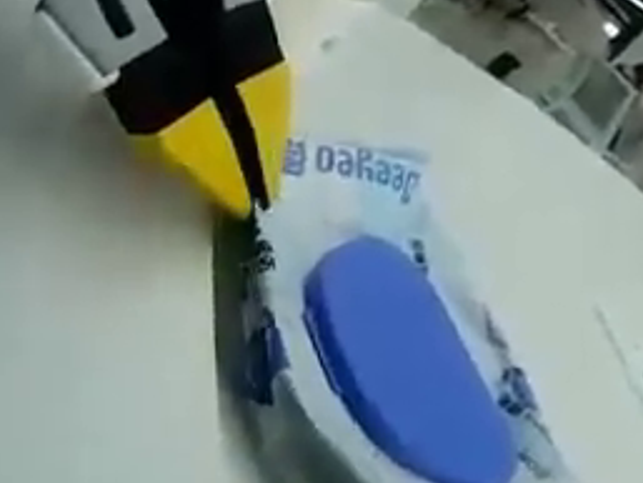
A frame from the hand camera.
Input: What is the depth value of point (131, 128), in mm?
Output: 151 millimetres.
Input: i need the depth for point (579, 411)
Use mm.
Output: 253 millimetres.
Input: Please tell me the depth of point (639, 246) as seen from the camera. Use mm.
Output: 588 millimetres.
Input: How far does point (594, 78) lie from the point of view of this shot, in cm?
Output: 248.8 centimetres.
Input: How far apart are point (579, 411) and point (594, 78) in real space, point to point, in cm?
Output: 276.3 centimetres.
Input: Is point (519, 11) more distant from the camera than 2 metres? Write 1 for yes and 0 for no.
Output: 1
